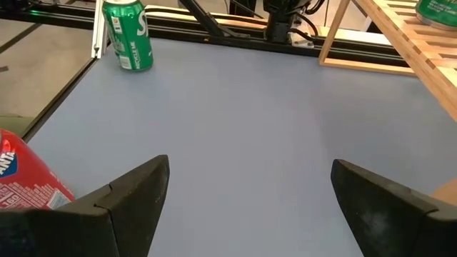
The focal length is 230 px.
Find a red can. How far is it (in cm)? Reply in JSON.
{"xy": [32, 188], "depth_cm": 19.4}
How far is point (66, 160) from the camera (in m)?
0.299
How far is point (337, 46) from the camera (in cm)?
56.2
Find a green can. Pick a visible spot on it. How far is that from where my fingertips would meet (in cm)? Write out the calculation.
Where the fingertips would meet: at (253, 168), depth ≈ 10.9 cm
Green can: at (124, 13), depth ≈ 35.6 cm
Forward = object depth − fingertip depth = 35.6 − 10.9 = 24.7 cm
Right of the fingertips ≈ -17.6 cm
Down from the fingertips ≈ -19.8 cm
Straight-line distance = √(forward² + right² + down²) = √(24.7² + (-17.6)² + (-19.8)²) = 36.2 cm
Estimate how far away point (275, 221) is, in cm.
27.3
